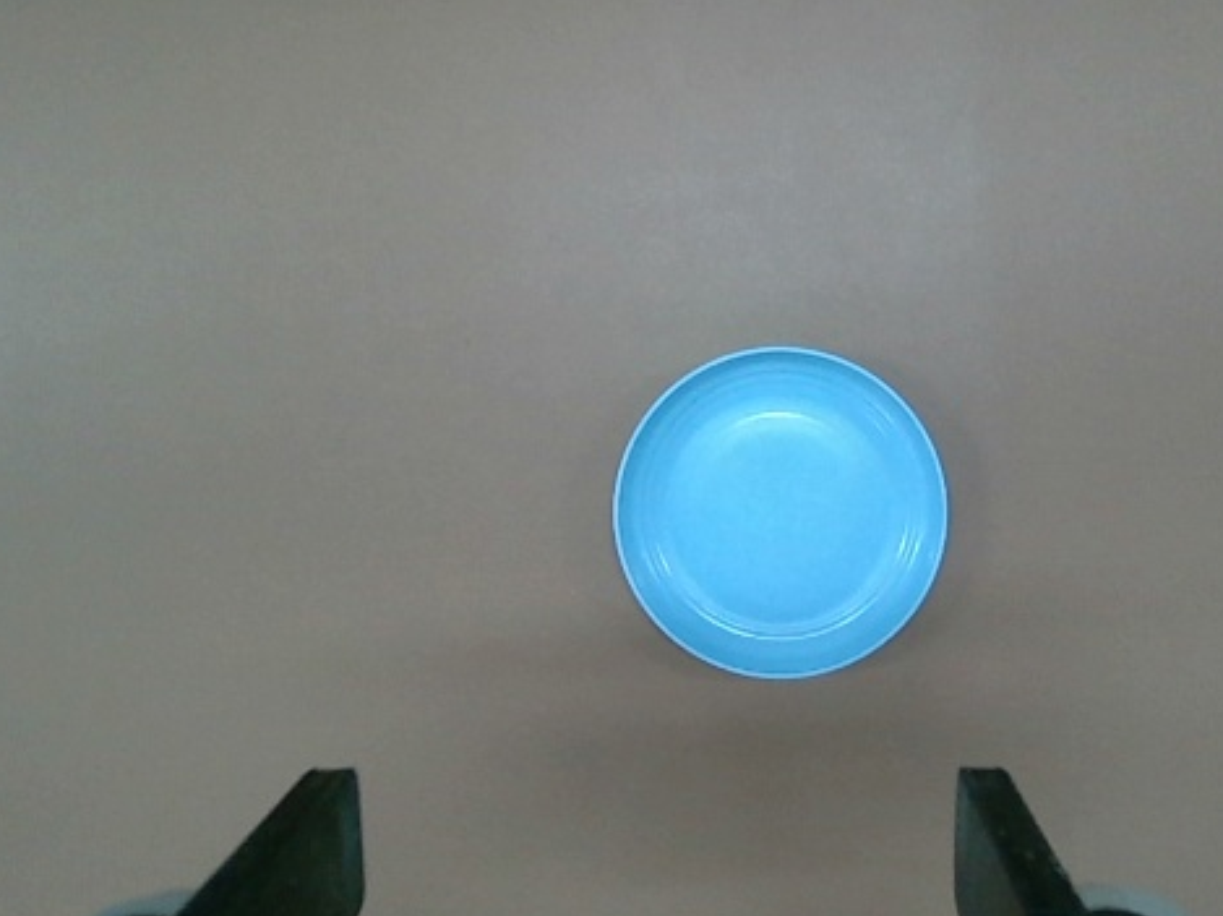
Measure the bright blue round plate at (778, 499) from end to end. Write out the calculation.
Actual size ≈ 19.6 cm
Opposite edges: (614, 512), (945, 512)
Size in the image = 945 - 614 = 331 px
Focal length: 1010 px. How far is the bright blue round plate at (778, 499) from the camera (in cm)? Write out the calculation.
Depth = focal length · actual size / size in the image = 1010 · 19.6 / 331 = 59.8 cm
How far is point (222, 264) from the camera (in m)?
0.629
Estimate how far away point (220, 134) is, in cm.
62.6
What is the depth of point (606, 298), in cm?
62.1
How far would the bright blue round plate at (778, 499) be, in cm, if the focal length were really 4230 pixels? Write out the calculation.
Depth = focal length · actual size / size in the image = 4230 · 19.6 / 331 = 250.5 cm
